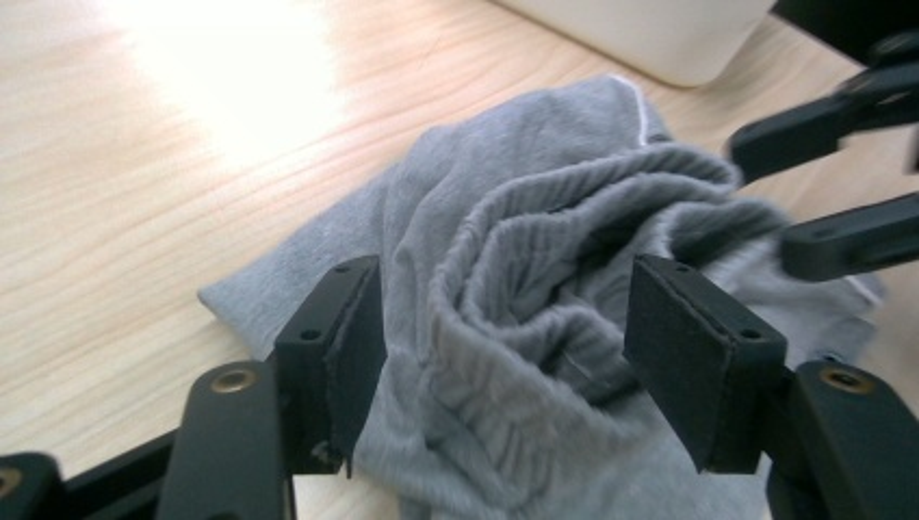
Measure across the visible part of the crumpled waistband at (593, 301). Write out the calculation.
Actual size ≈ 14.7 cm
Endpoints: (391, 487), (737, 169)
Apparent size = √((737 − 391)² + (487 − 169)²) = 470 px
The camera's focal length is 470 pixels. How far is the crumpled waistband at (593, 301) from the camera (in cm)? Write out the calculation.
Depth = focal length × actual size ÷ apparent size = 470 × 14.7 ÷ 470 = 14.7 cm
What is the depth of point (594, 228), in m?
0.14
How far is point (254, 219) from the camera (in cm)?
20.8
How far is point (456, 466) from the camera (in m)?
0.15
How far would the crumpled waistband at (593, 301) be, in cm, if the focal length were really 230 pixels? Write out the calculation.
Depth = focal length × actual size ÷ apparent size = 230 × 14.7 ÷ 470 = 7.2 cm
